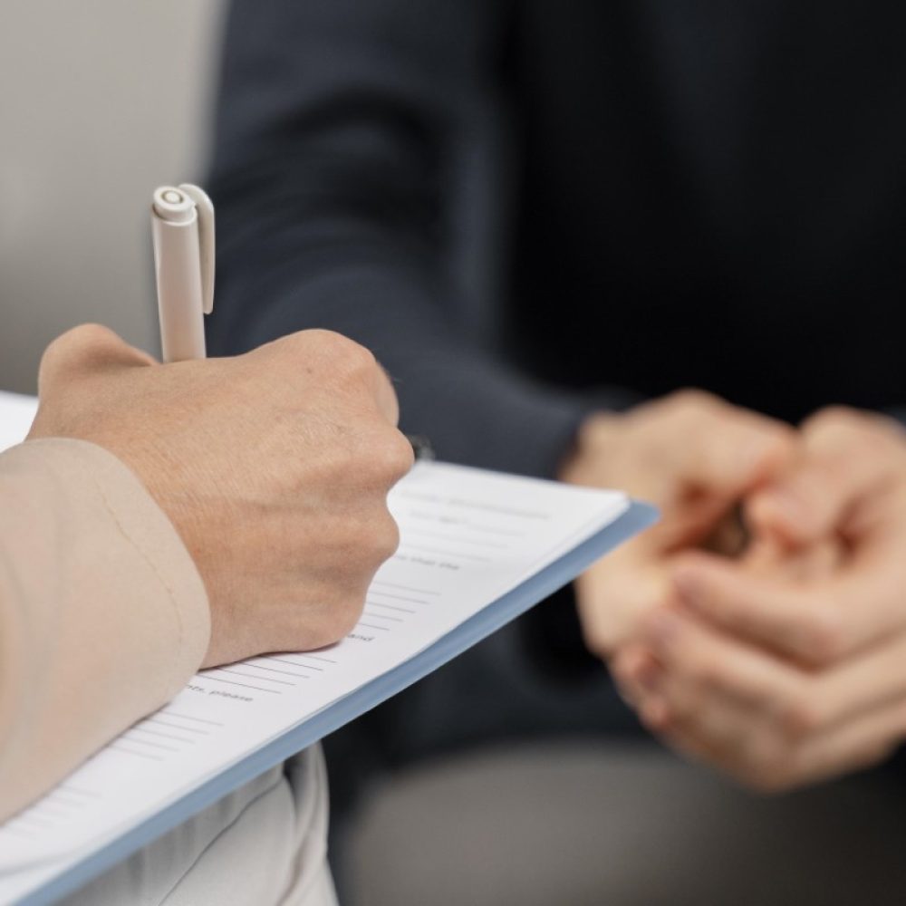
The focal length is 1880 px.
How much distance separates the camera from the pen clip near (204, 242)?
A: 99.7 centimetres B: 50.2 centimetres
B
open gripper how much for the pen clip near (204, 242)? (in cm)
0.4 centimetres.
